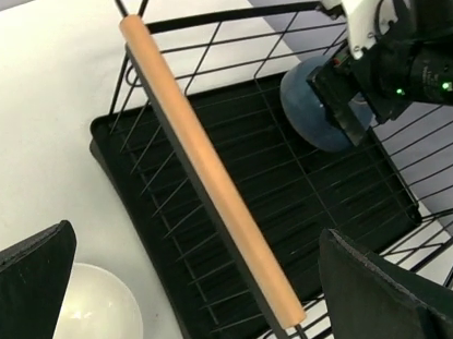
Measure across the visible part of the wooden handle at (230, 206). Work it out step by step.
Physical size ≈ 24.6 cm
Endpoints: (125, 17), (296, 324)
Apparent size = √((296 - 125)² + (324 - 17)²) = 351 px
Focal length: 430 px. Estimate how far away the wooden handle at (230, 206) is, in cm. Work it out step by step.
Distance = focal length × physical size / apparent size = 430 × 24.6 / 351 = 30.1 cm
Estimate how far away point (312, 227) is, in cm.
56.4
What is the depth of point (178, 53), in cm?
60.2
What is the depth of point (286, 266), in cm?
52.7
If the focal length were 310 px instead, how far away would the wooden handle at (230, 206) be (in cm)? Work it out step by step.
Distance = focal length × physical size / apparent size = 310 × 24.6 / 351 = 21.7 cm
